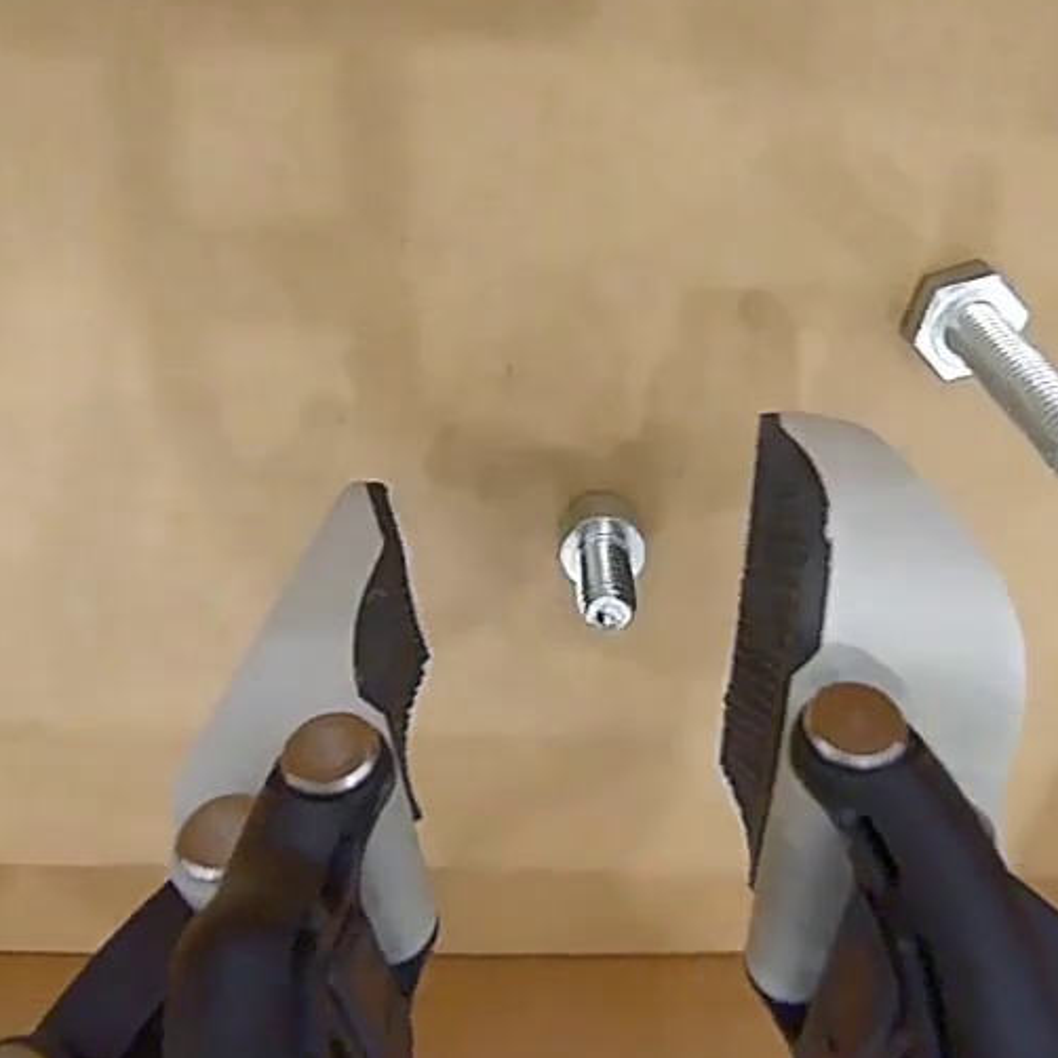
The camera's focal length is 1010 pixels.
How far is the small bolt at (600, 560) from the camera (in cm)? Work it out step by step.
Physical size ≈ 1.8 cm
Edge pixels: (591, 626), (610, 495)
Apparent size = √((610 - 591)² + (626 - 495)²) = 132 px
Distance from the camera = focal length × physical size / apparent size = 1010 × 1.8 / 132 = 13.8 cm
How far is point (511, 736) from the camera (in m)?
0.168
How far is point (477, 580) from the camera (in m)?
0.151
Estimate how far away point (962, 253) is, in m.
0.129
